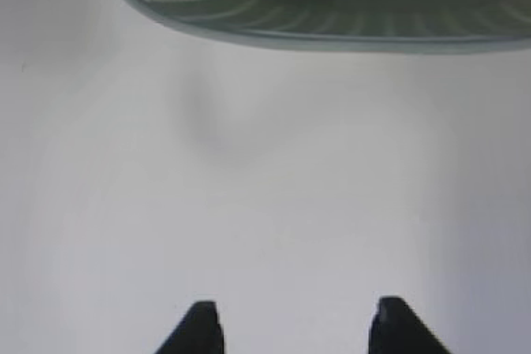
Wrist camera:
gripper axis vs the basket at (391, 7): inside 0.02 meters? no
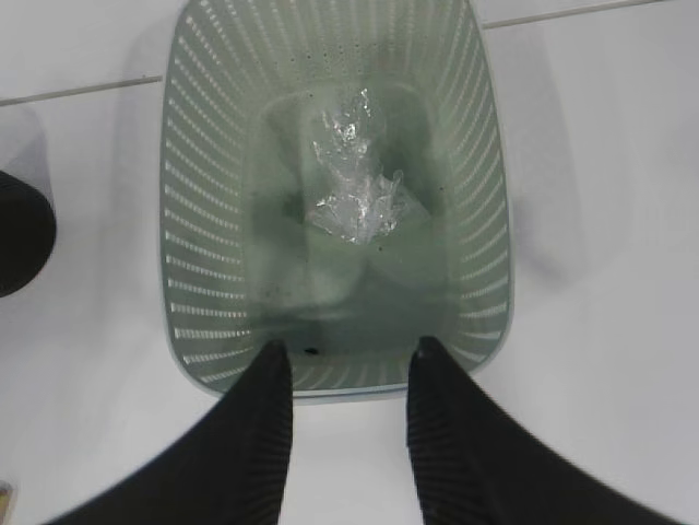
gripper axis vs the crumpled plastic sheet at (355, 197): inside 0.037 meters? yes
